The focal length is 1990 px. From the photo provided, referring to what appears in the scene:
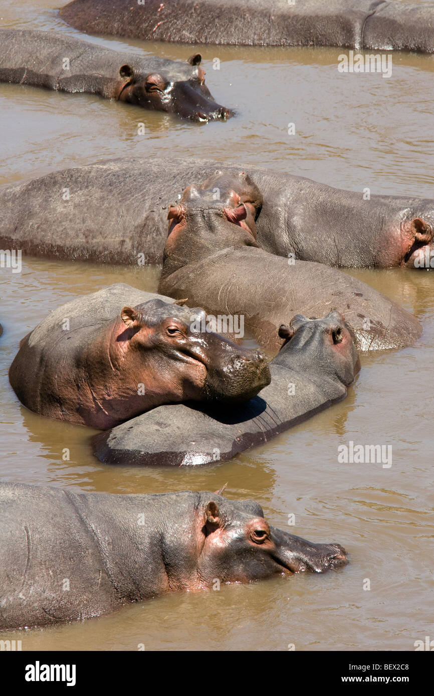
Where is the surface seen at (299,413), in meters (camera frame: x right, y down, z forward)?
(0.58, 0.46, 13.91)

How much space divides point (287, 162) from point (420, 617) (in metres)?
15.4

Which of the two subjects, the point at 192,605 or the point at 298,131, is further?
the point at 298,131

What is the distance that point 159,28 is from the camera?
1391 inches

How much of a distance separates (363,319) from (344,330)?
112cm

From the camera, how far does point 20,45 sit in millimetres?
31078

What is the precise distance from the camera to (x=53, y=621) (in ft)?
31.3

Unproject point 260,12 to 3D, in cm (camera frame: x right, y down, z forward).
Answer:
(76, -581, 3434)

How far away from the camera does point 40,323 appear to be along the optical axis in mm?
15000

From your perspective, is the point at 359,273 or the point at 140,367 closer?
the point at 140,367

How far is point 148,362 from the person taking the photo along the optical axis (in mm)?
13195

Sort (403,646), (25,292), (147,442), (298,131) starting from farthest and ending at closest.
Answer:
1. (298,131)
2. (25,292)
3. (147,442)
4. (403,646)

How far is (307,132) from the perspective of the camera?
27000 mm

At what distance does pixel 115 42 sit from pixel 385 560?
25838 mm

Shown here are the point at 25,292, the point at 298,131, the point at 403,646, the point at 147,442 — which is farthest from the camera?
the point at 298,131

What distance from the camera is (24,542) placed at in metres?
9.51

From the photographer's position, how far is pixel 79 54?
30.1 meters

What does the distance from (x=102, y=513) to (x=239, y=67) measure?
2374cm

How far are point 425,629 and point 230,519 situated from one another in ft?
4.37

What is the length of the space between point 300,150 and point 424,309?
26.3ft

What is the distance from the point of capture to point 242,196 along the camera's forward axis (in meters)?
18.9

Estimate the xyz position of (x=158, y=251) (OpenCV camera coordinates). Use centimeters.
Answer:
(-58, -97, 1987)

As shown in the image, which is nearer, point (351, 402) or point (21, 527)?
point (21, 527)
